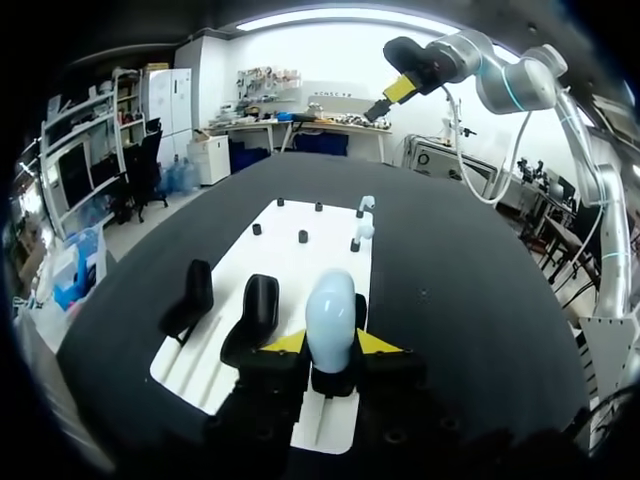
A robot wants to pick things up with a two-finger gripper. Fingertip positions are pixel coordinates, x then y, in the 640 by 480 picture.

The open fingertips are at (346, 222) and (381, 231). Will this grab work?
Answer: No

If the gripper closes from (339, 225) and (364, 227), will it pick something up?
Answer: No

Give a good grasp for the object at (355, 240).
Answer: [[337, 234], [388, 245]]

